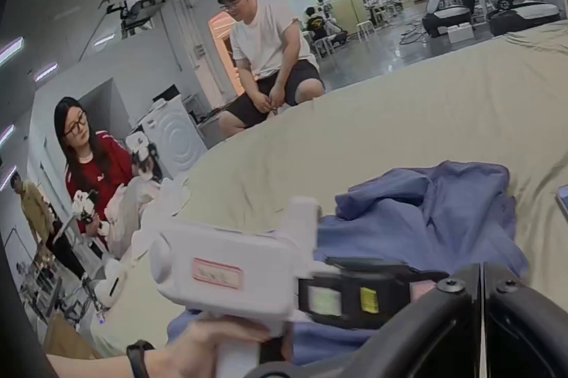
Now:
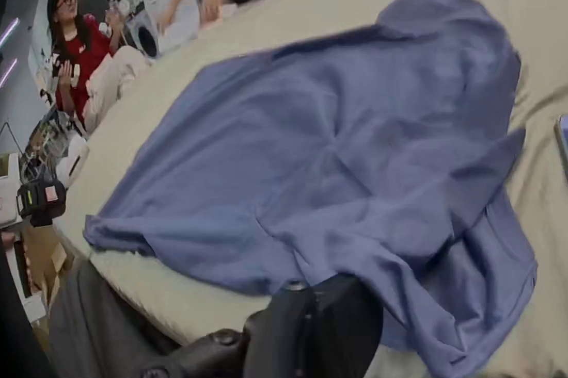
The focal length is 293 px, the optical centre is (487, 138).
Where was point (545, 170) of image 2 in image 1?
[557, 229]
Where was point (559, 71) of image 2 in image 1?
[548, 154]
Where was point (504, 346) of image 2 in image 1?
hidden
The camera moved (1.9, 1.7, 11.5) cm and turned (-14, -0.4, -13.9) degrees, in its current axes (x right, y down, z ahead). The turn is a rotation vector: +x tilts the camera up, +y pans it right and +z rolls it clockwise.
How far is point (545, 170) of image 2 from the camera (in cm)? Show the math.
Match in image 1: (557, 229)
Lens distortion: small
Corrected for the turn = (557, 229) rotated by (14, 0.4, 13.9) degrees = (541, 169)
Parallax in x = 541 - 545 = -4 px, too small to triangulate
Depth by eye ~ 23.7 cm
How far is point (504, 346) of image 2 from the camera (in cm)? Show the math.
Match in image 1: hidden, so can't triangulate
Depth by eye ~ 14.4 cm
